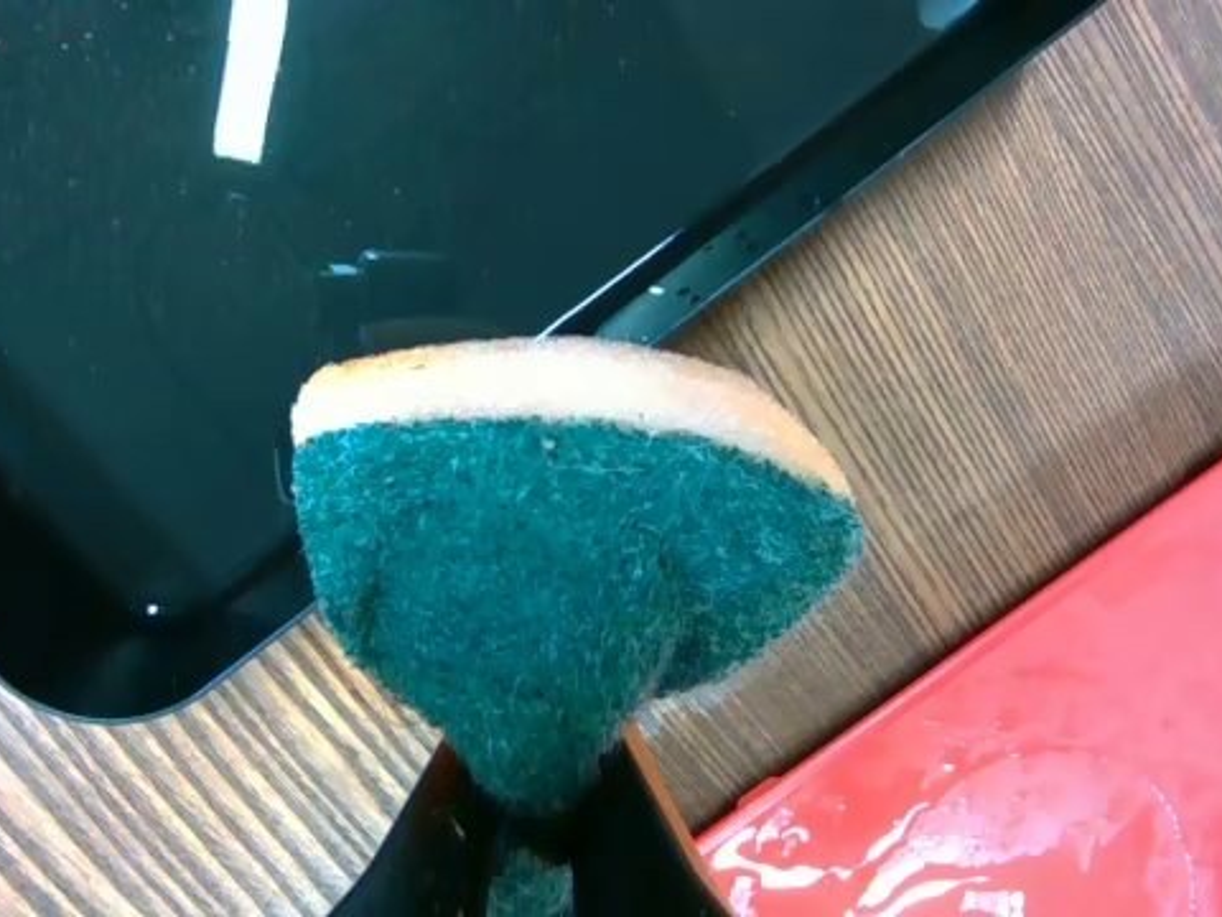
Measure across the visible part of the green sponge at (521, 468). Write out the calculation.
True span ≈ 4.2 cm
Edge pixels: (427, 347), (693, 689)
Span in the image = sqrt((693 - 427)^2 + (689 - 347)^2) = 433 px
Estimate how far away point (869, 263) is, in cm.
20.4
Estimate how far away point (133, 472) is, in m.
0.181
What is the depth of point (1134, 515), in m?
0.231
